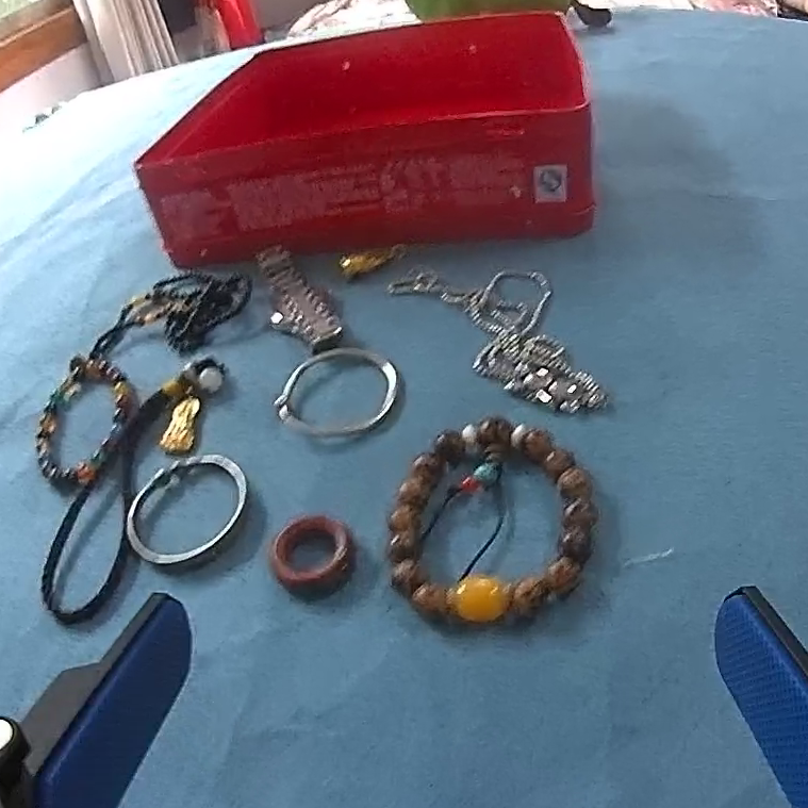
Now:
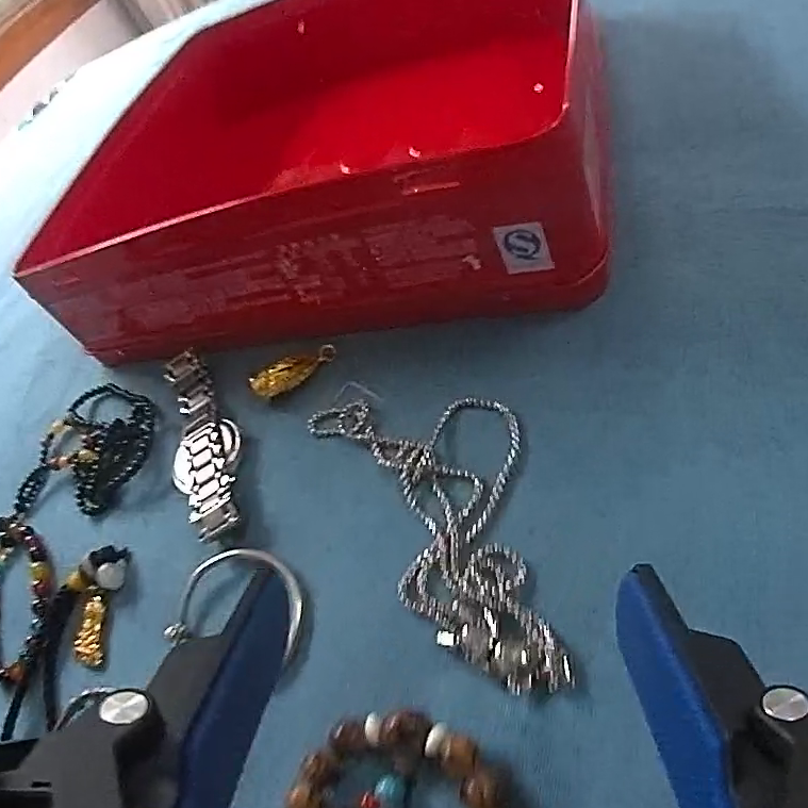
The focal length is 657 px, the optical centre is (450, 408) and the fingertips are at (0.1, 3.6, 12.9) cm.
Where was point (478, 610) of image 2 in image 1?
[536, 367]
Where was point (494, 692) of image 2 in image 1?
[550, 415]
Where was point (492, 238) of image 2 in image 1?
[532, 175]
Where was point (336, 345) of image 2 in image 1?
[402, 248]
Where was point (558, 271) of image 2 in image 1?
[568, 203]
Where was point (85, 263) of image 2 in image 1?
[217, 159]
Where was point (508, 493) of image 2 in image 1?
[544, 313]
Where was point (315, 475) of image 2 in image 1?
[394, 314]
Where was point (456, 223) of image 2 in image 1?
[512, 160]
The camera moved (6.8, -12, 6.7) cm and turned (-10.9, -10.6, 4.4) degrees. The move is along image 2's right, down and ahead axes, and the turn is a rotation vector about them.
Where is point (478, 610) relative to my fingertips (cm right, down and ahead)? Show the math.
Same point in image 1: (536, 367)
Lens distortion: small
With the camera's turn undone = (536, 367) rotated by (10.9, 10.6, -4.4) degrees = (661, 222)
Shift in y = 222 − 610 = -388 px
Pixels from centre = 222 − 408 = -186 px
Depth = (focal length × move down − pixels from centre × move ahead) ÷ shift = (657 × (-12) − (-186) × 6.7) ÷ (-388) = (-7884 − (-1246.2)) ÷ (-388) = -6637.8 ÷ (-388) = 17.1 cm
Right of the camera ≈ 0.8 cm
Down from the camera ≈ 5.4 cm
Offset = (right, down, depth) − fingertips = (0.8, 5.4, 17.1) − (0.1, 3.6, 12.9) = (0.7, 1.8, 4.2) cm
Between the fingers? no
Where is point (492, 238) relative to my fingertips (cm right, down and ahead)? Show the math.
Same point in image 1: (532, 175)
Lens distortion: too large to triangulate
Estimated depth ≈ 19.7 cm
Right of the camera = (x − centre x) × depth ÷ focal length = (492 − 450) × 19.7 ÷ 657 = 1.3 cm
Down from the camera = (y − centre y) × depth ÷ focal length = (238 − 408) × 19.7 ÷ 657 = -5.1 cm
Offset = (right, down, depth) − fingertips = (1.3, -5.1, 19.7) − (0.1, 3.6, 12.9) = (1.2, -8.7, 6.8) cm
Between the fingers? no
